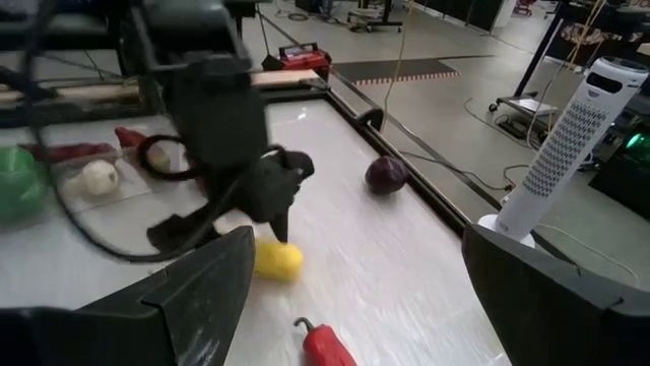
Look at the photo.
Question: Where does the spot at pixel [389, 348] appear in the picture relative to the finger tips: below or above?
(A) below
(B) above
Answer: A

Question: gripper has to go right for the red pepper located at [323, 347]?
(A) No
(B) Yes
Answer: A

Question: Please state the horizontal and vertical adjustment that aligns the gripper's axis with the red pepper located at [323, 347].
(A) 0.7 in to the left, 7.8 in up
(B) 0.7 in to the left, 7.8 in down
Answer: B

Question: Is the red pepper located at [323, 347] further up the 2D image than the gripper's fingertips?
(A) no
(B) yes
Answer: A

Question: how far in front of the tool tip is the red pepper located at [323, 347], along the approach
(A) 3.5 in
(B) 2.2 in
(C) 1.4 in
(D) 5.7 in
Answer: D

